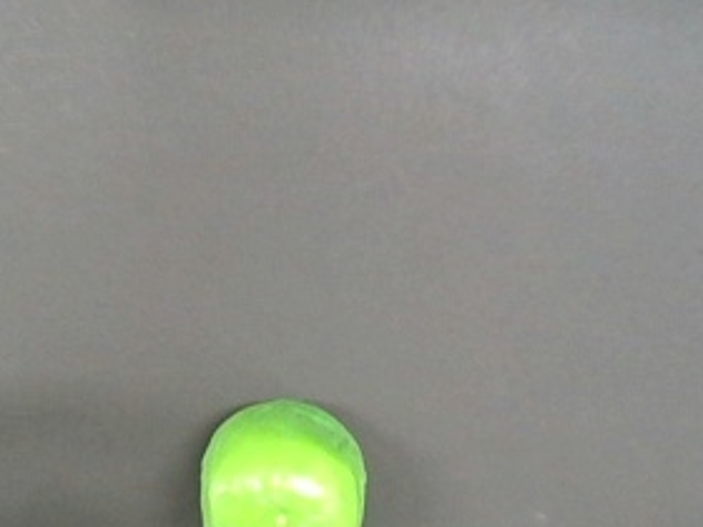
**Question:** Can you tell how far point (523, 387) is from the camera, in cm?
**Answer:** 46.1 cm

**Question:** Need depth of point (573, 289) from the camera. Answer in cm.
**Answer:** 45.7 cm

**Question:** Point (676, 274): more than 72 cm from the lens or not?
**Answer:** nope

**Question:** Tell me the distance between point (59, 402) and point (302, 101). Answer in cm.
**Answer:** 18.0 cm

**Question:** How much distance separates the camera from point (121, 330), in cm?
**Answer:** 44.7 cm

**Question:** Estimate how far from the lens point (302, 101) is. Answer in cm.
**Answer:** 44.2 cm

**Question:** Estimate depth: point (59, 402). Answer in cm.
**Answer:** 44.9 cm

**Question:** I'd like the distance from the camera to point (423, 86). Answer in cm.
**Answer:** 44.5 cm

